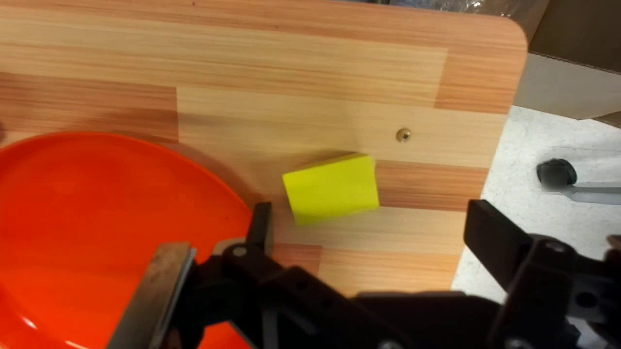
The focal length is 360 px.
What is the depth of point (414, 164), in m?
0.192
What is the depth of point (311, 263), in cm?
21.6
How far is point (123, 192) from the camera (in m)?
0.191
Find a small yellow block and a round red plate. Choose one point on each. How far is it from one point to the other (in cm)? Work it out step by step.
Small yellow block: pixel (331, 188), depth ≈ 18.3 cm
Round red plate: pixel (104, 197), depth ≈ 19.2 cm
Gap across the image ≈ 12.2 cm
Depth gap = 19.2 - 18.3 = 0.9 cm
Total distance = √(gap across the image² + depth gap²) = √(12.2² + 0.9²) = 12.2 cm
